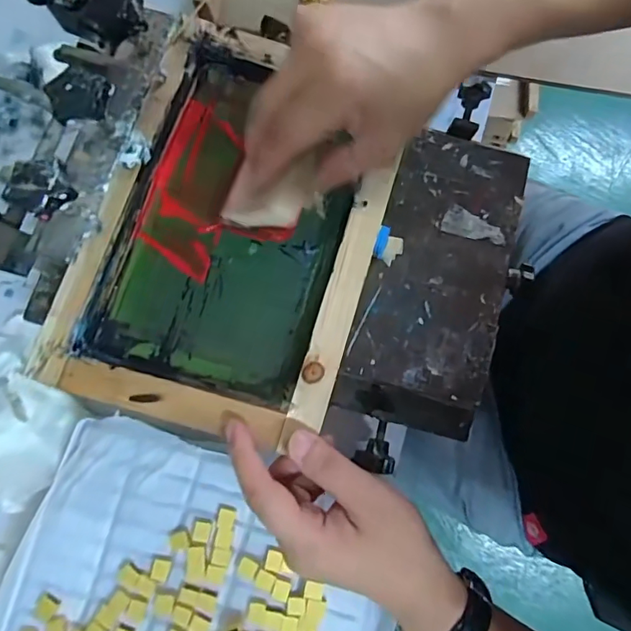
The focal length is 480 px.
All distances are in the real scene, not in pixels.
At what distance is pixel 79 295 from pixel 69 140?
107mm

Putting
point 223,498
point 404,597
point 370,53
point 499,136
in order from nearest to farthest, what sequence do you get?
point 370,53
point 404,597
point 223,498
point 499,136

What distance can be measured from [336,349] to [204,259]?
127 mm

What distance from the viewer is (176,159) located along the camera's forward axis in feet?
1.287

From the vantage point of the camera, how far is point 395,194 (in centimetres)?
41.4

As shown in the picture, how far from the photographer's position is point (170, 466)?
16.91 inches

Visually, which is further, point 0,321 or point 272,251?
point 0,321

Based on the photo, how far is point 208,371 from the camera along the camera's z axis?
0.373 m

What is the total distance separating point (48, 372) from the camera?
1.150ft

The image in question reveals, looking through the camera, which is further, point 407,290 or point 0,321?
point 0,321

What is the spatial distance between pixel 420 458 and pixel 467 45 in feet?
1.249

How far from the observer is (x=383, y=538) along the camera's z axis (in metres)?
0.311

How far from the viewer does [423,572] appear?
31.0 cm

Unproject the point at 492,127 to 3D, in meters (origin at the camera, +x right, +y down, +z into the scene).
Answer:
(0.382, -0.408, 0.957)

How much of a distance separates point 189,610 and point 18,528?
16.5cm

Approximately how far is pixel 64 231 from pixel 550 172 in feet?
3.721

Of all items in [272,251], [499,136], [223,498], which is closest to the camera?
[272,251]

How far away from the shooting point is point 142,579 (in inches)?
16.62

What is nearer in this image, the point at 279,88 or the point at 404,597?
the point at 279,88

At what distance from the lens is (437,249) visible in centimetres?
41.1

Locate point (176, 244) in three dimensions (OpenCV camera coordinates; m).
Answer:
(-0.107, -0.059, 0.384)

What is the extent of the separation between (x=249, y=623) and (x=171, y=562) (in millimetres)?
78

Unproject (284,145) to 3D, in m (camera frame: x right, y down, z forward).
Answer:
(-0.017, -0.101, 0.274)
